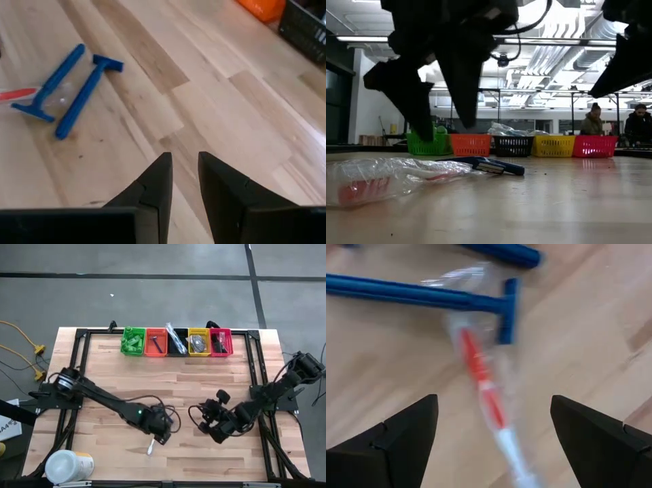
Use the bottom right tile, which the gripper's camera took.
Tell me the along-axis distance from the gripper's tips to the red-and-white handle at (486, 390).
About 4.0 cm
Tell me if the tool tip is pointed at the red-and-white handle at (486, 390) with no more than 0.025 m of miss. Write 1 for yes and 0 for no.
1
